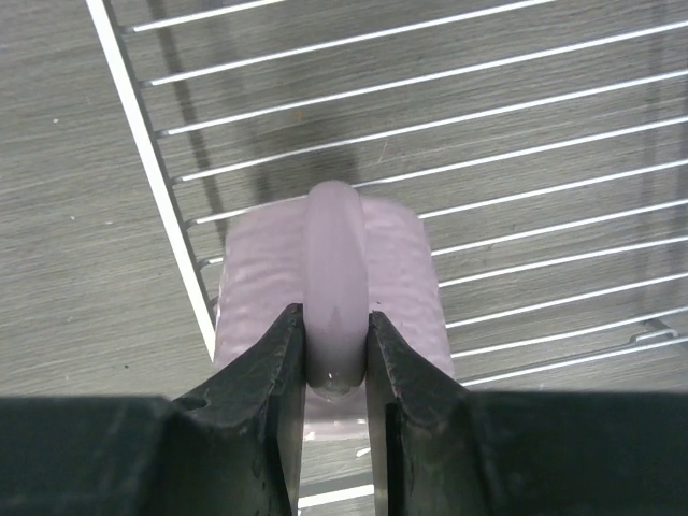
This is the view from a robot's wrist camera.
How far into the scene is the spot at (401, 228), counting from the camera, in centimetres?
Approximately 17cm
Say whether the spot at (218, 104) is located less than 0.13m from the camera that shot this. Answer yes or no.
No
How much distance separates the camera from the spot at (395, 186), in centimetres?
Approximately 29cm
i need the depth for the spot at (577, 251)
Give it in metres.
Approximately 0.32m
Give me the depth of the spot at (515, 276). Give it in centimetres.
Approximately 32cm
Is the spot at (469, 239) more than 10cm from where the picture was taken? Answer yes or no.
Yes
